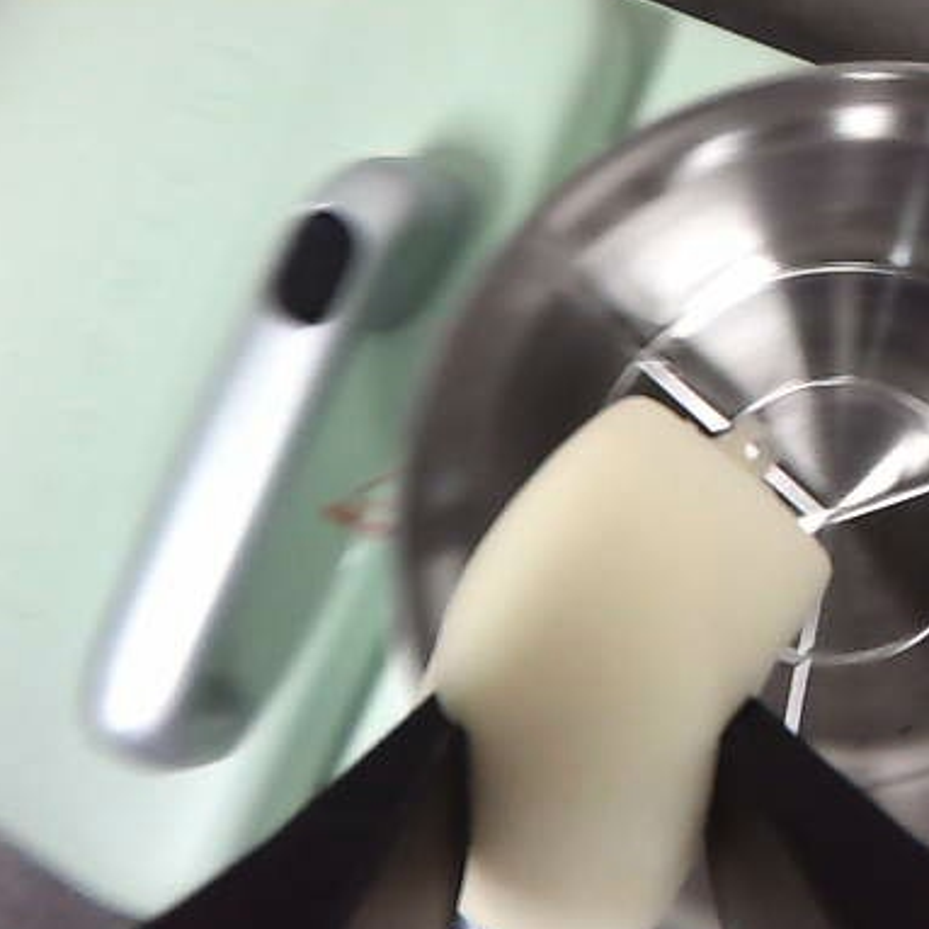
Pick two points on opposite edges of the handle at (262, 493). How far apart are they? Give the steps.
Real size ~ 13.9 cm
Opposite edges: (146, 760), (409, 161)
Apparent size = sqrt((409 - 146)**2 + (760 - 161)**2) = 654 px
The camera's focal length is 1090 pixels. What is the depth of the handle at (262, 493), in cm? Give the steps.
Depth = focal length * real size / apparent size = 1090 * 13.9 / 654 = 23.2 cm
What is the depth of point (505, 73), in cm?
24.1
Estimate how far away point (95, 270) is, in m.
0.265
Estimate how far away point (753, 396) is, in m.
0.230
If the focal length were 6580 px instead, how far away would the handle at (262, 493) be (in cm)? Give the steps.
Depth = focal length * real size / apparent size = 6580 * 13.9 / 654 = 139.9 cm
